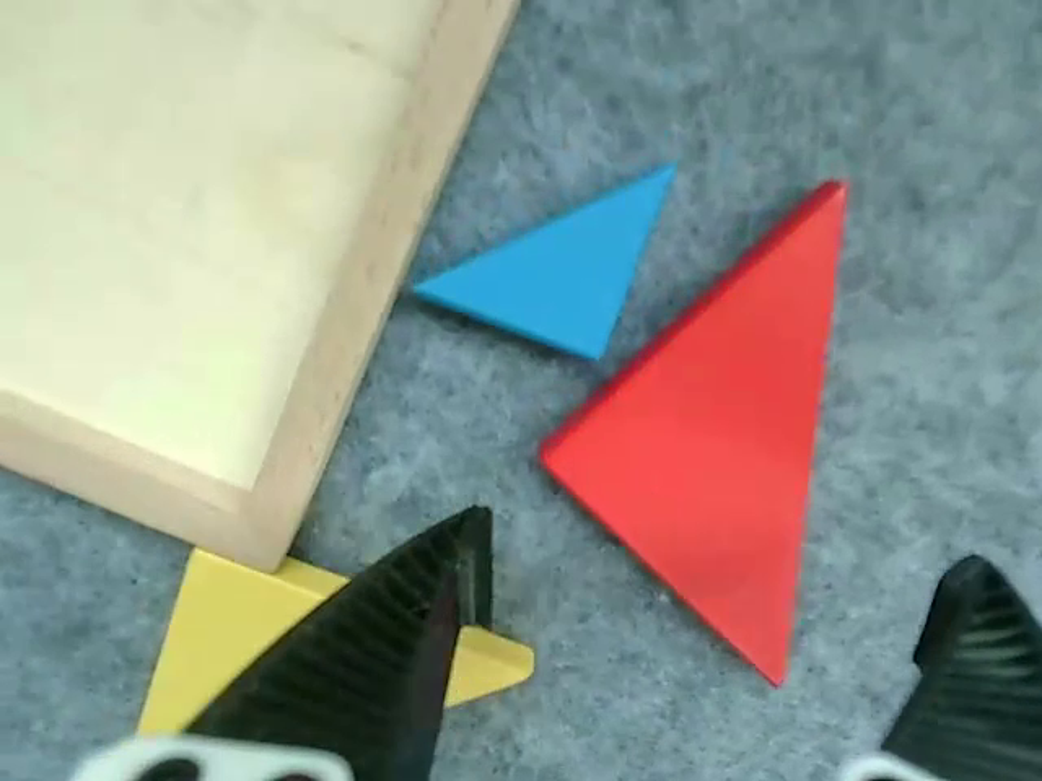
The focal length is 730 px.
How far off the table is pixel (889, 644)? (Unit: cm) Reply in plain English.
Its height is 0.0 centimetres.

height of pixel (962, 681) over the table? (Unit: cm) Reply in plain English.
It's 6.0 centimetres up.

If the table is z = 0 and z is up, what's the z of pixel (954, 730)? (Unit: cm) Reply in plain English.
Its height is 6.6 centimetres.

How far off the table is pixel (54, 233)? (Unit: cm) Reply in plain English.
It's 0.0 centimetres up.

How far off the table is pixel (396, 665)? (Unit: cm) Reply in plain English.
Its height is 5.5 centimetres.

